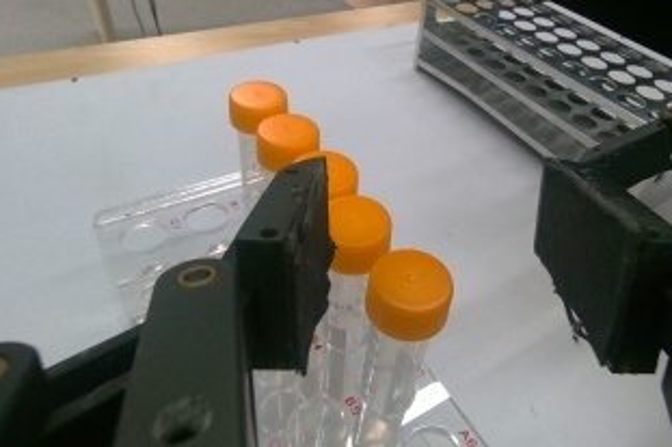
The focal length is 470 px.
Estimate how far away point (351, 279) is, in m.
0.13
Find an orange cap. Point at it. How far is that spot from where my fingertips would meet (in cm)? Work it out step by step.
Where the fingertips would meet: at (429, 214), depth ≈ 11.2 cm
Orange cap: at (411, 283), depth ≈ 11.1 cm
Ahead = object depth - fingertip depth = 11.1 - 11.2 = -0.1 cm
Right of the fingertips ≈ -0.4 cm
Down from the fingertips ≈ 1.6 cm
Straight-line distance = √(ahead² + right² + down²) = √((-0.1)² + (-0.4)² + 1.6²) = 1.7 cm
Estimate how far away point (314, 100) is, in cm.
39.6
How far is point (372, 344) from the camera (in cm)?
12.1
